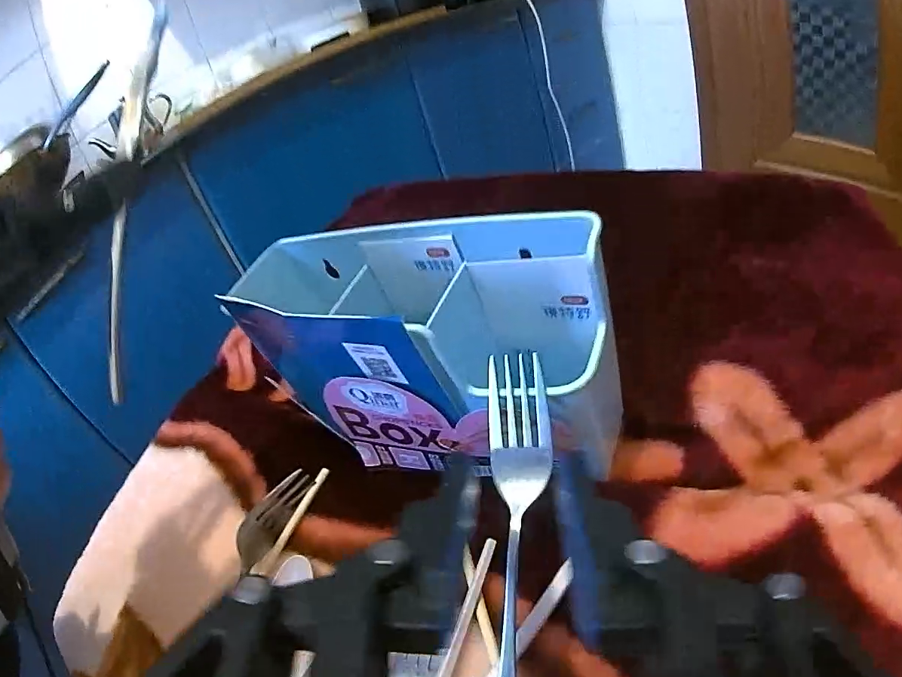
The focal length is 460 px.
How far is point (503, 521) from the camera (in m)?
0.20
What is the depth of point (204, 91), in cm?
73.3
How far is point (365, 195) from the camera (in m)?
0.55
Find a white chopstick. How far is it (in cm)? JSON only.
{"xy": [550, 598], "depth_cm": 16.9}
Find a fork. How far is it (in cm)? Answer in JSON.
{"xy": [521, 472], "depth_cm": 15.2}
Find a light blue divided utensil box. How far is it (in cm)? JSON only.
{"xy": [383, 325], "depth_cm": 15.1}
